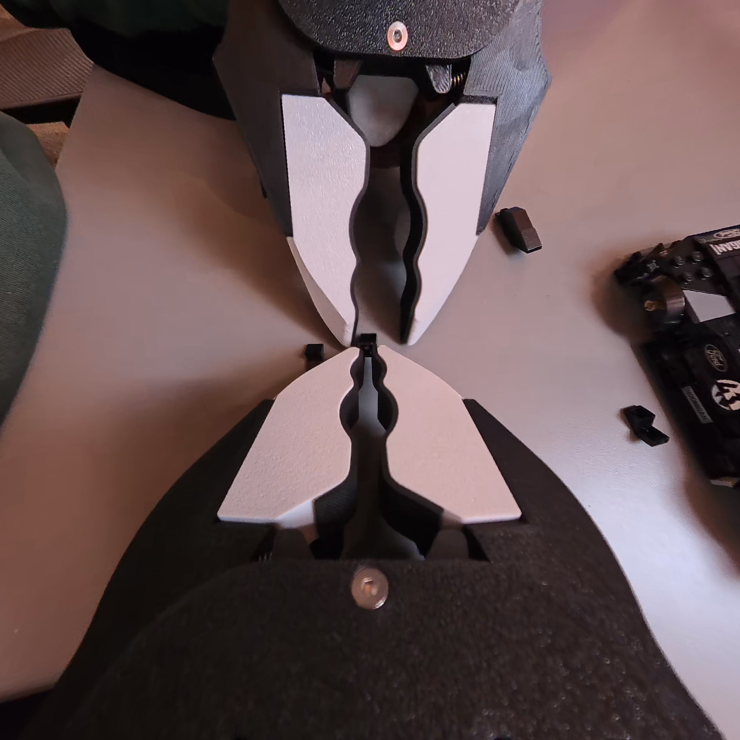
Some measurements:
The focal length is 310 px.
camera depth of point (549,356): 0.155 meters.
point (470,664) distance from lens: 0.042 meters.
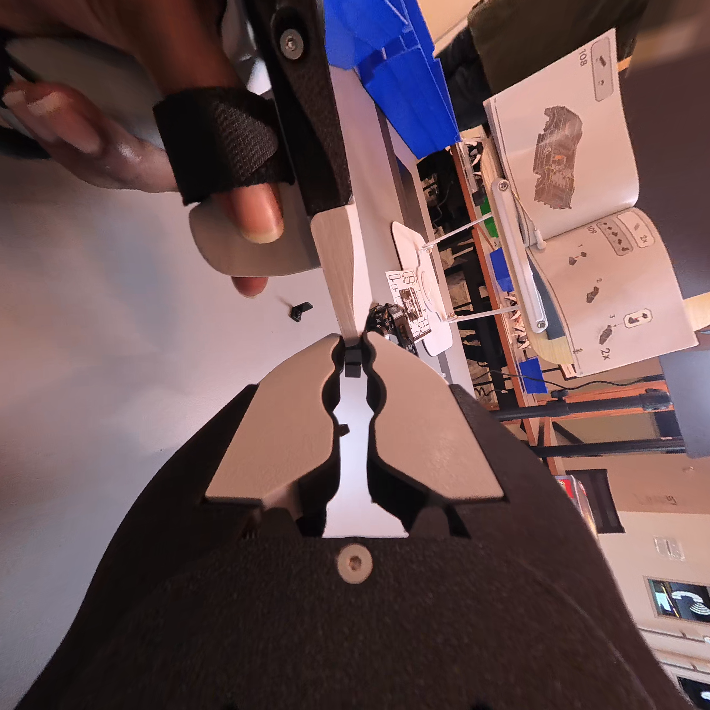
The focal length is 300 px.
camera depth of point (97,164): 0.099 meters.
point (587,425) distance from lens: 3.827 meters.
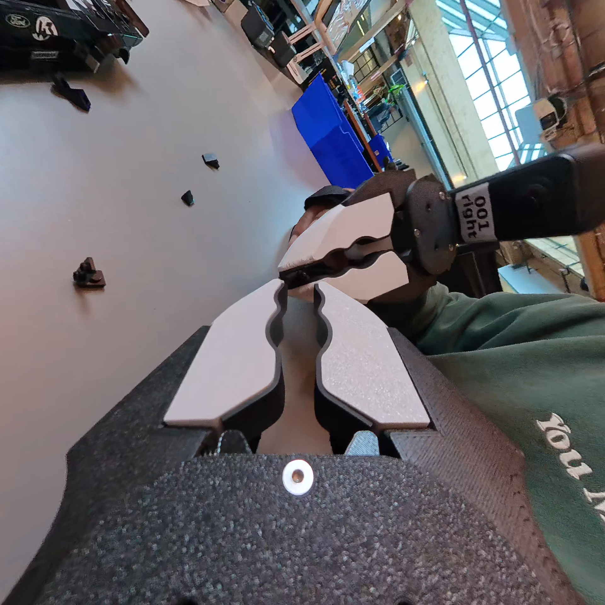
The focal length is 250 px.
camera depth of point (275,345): 0.104 meters.
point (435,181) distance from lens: 0.189 meters.
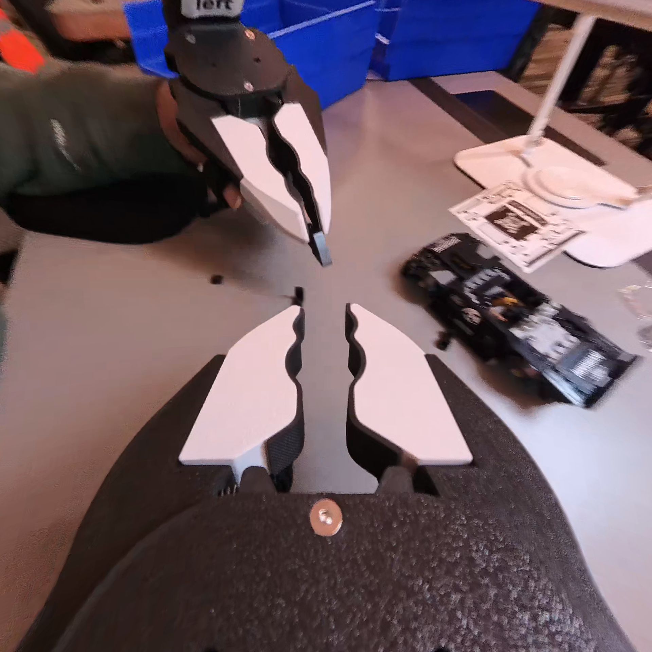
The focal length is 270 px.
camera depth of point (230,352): 0.096 meters.
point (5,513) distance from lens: 0.152 meters.
